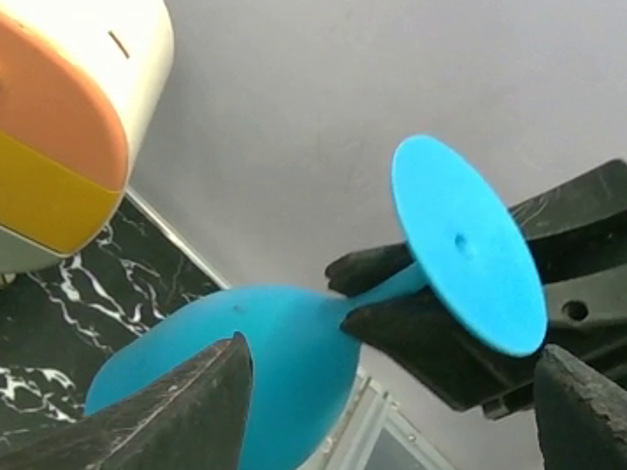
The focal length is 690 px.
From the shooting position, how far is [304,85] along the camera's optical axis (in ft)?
2.199

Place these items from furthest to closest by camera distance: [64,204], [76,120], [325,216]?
[325,216]
[64,204]
[76,120]

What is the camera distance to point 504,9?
566 mm

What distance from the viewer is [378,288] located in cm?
22.3

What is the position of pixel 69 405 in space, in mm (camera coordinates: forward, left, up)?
(584, 199, -141)

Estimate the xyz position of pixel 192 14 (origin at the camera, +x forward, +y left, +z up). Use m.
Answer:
(0.682, 0.114, 0.210)

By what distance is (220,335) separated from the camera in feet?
0.804

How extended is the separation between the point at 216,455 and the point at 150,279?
61.2 centimetres

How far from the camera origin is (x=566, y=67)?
56.9cm

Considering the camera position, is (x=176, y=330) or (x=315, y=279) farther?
(x=315, y=279)

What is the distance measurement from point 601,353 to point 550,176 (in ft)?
1.349

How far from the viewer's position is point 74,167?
491mm

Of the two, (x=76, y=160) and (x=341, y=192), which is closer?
(x=76, y=160)

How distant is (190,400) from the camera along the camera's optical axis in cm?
11.0

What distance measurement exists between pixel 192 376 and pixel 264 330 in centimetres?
12.0

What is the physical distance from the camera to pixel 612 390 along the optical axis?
0.106 m

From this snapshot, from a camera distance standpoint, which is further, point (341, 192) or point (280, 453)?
point (341, 192)

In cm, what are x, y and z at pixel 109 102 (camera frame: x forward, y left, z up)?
(46.7, 13.0, 8.5)

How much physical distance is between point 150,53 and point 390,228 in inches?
11.60

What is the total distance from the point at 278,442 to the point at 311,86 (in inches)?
18.84

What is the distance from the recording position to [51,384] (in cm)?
58.6

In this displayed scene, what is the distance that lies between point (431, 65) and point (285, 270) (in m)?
0.295

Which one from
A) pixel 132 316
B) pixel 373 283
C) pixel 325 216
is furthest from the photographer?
pixel 325 216
